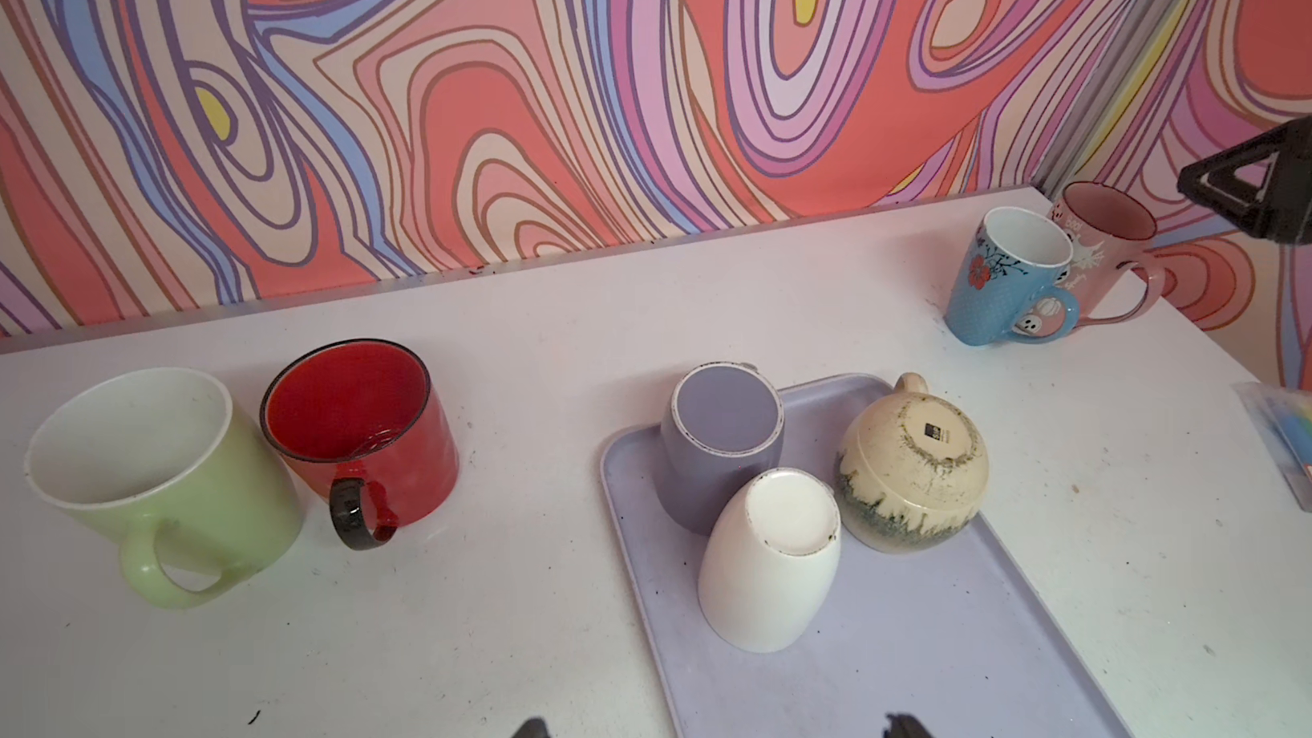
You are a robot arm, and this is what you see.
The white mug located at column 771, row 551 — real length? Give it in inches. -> About 4.5 inches
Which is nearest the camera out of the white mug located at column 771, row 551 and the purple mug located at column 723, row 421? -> The white mug
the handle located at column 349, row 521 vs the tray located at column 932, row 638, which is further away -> The tray
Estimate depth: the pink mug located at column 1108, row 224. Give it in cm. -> About 50.9 centimetres
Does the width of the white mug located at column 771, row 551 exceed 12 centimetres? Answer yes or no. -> No
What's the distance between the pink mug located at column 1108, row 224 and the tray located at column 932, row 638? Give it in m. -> About 0.414 metres
